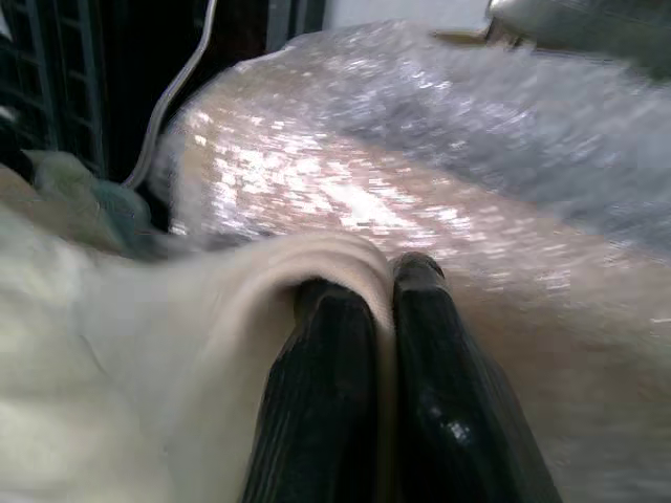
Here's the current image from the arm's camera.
**Question:** Camera-to-point <405, 320> range?
[A] 17.7 centimetres
[B] 6.9 centimetres
[C] 11.1 centimetres
[D] 28.4 centimetres
**Answer:** [B] 6.9 centimetres

**Question:** Need the closer of point <351, 292> and point <561, 79> to the camera.
[A] point <561, 79>
[B] point <351, 292>
**Answer:** [B] point <351, 292>

**Question:** Depth to point <184, 200>, please.
[A] 24.9 centimetres
[B] 14.3 centimetres
**Answer:** [A] 24.9 centimetres

**Question:** What's the z-distance of point <381, 112> from the camera?
[A] 38.7 centimetres
[B] 78.5 centimetres
[C] 159.2 centimetres
[D] 19.1 centimetres
**Answer:** [D] 19.1 centimetres

**Question:** What's the distance from my viewpoint to point <304, 203>?
[A] 20.0 centimetres
[B] 14.1 centimetres
[C] 10.0 centimetres
**Answer:** [A] 20.0 centimetres

**Question:** How far back from the lens is point <649, 149>?
[A] 4.5 centimetres
[B] 26.2 centimetres
[C] 14.6 centimetres
[D] 8.2 centimetres
**Answer:** [C] 14.6 centimetres

